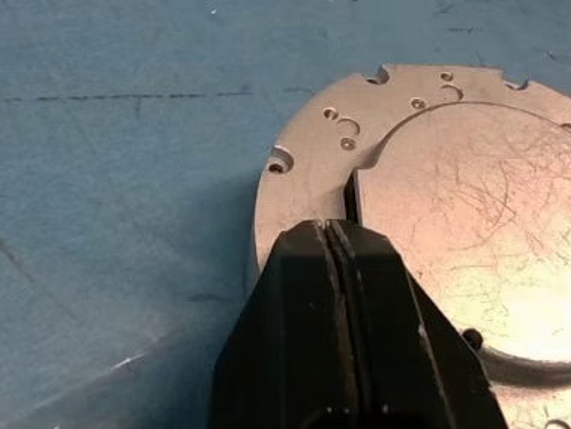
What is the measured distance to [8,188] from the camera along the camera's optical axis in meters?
0.121

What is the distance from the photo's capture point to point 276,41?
0.606 ft

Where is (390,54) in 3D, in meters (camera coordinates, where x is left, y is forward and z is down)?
(-0.038, 0.209, -0.058)

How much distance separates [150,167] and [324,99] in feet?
0.145

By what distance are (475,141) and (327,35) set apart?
0.094 metres

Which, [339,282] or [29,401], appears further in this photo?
[29,401]

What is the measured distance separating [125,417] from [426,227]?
6.5 centimetres

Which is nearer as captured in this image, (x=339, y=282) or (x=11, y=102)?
(x=339, y=282)

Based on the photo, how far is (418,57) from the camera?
0.218 metres

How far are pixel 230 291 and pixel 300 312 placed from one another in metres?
0.061

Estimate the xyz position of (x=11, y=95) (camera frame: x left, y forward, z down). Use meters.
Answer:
(0.064, 0.133, -0.028)

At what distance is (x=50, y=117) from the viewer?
0.135 meters

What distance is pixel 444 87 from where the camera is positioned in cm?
13.7

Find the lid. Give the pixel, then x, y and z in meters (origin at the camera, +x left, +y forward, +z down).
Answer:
(514, 236), at (-0.042, 0.109, 0.004)

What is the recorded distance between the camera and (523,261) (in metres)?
0.106

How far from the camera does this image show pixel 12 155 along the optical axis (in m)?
0.126

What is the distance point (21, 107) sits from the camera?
133mm

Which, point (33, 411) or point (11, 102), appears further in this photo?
point (11, 102)
